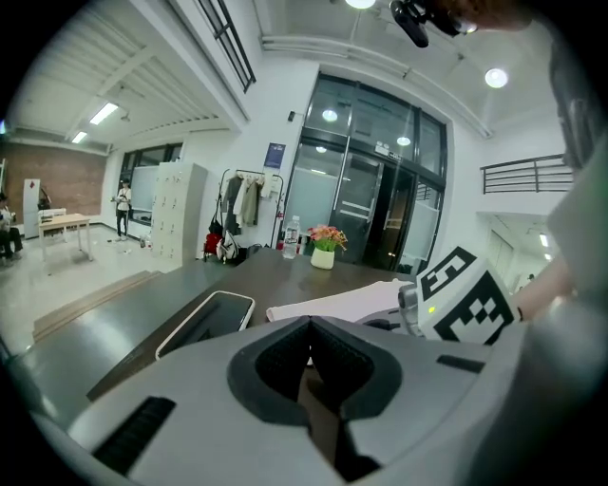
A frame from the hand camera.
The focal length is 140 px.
From the camera's viewpoint, is the point at 254,147 closer in than the point at 205,328? Return a boolean. -> False
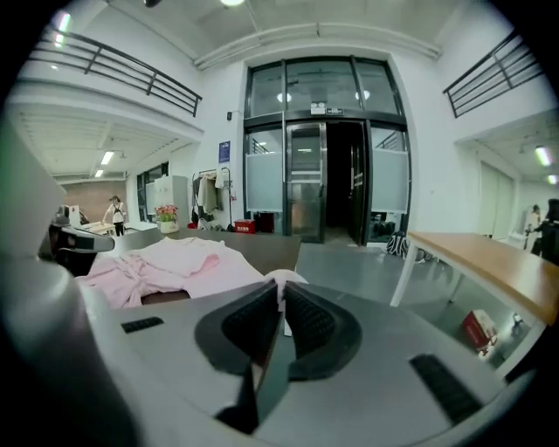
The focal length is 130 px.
From the camera's viewpoint, is the point at 175,183 closer in than the point at 351,113? Return a boolean. -> False
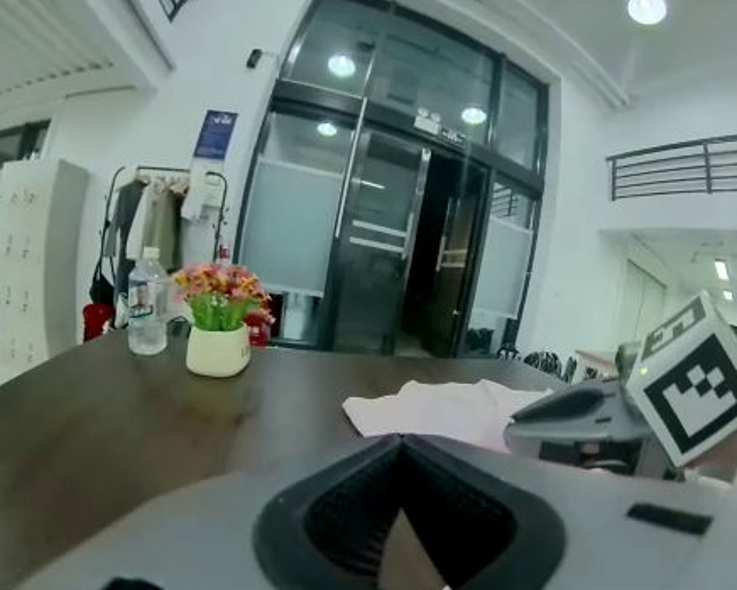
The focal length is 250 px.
From the camera's viewpoint, is the point at 513,149 closer in than the point at 266,252? Return a boolean. -> False
